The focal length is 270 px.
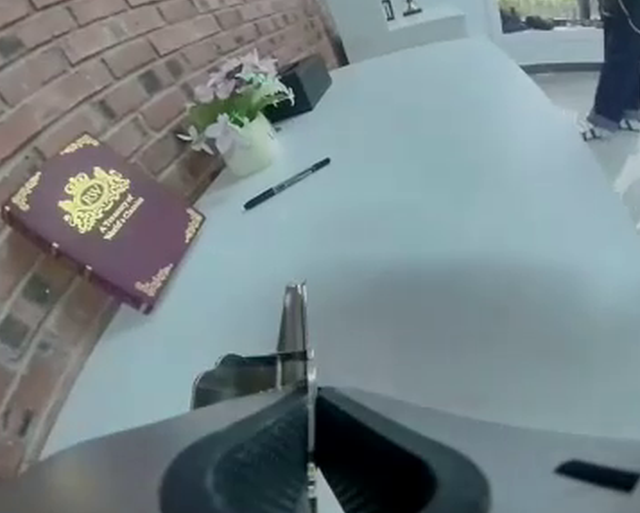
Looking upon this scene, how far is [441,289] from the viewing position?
196 mm

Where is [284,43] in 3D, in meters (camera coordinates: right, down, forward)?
(-0.120, -0.748, 0.794)

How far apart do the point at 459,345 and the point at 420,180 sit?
7.44 inches

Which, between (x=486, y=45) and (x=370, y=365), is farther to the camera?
(x=486, y=45)

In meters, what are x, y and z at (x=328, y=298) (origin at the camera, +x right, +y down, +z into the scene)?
(0.008, 0.036, 0.228)

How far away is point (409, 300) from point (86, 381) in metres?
0.406

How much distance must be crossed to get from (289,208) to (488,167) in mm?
238

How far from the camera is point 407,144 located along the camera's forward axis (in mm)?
343

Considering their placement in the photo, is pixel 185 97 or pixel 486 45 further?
pixel 486 45

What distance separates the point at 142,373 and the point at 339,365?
218 mm

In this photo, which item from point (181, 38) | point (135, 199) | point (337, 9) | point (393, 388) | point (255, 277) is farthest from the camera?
point (337, 9)

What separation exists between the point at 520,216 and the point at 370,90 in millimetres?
483

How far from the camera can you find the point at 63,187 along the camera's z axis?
0.245m

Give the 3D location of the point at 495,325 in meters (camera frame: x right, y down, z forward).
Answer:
(0.118, 0.047, 0.163)

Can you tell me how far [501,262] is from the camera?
18.9 cm

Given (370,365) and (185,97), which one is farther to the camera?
(185,97)

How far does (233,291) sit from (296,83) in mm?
499

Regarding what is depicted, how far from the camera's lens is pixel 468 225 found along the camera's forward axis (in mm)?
224

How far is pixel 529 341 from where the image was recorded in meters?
0.147

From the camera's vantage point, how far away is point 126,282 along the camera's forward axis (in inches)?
10.67

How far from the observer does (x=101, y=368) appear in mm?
276

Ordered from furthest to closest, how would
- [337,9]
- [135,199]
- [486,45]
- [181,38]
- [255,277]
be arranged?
1. [337,9]
2. [486,45]
3. [181,38]
4. [135,199]
5. [255,277]

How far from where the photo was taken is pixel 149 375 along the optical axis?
240 millimetres
